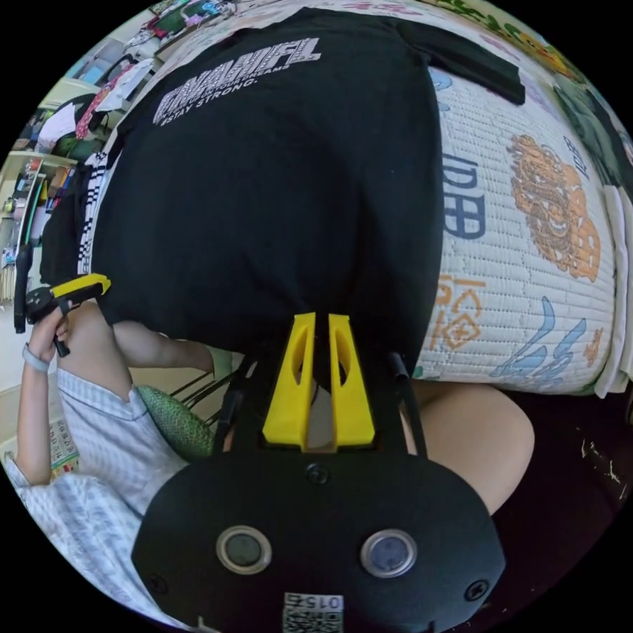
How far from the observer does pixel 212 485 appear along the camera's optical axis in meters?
0.038

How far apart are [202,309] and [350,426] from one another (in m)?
0.226

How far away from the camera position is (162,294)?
0.755 feet

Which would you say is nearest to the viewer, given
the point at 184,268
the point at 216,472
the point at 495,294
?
the point at 216,472

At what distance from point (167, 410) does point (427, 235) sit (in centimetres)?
40.2

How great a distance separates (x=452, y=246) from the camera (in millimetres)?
135

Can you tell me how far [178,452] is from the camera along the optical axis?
228 millimetres

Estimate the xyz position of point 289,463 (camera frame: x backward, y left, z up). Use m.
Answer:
(-0.046, 0.008, -0.040)

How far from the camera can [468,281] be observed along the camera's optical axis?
0.439 feet

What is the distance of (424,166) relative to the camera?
0.410ft

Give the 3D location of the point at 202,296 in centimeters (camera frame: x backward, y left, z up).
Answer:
(-21.5, 13.6, 2.4)

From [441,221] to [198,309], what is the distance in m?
0.273

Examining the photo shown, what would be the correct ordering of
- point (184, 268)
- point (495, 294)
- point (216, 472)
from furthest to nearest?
point (184, 268) > point (495, 294) > point (216, 472)

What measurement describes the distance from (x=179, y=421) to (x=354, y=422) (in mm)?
309

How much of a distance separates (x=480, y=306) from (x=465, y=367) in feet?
0.198

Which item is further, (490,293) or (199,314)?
(199,314)

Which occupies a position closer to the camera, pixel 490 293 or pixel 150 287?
pixel 490 293

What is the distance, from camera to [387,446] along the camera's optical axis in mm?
54

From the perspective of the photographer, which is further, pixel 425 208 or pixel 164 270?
pixel 164 270

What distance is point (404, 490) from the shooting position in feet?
0.122

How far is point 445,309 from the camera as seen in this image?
142 millimetres

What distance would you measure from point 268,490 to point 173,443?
32.9 centimetres

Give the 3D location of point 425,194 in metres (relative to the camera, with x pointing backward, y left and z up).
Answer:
(-0.130, -0.088, 0.099)
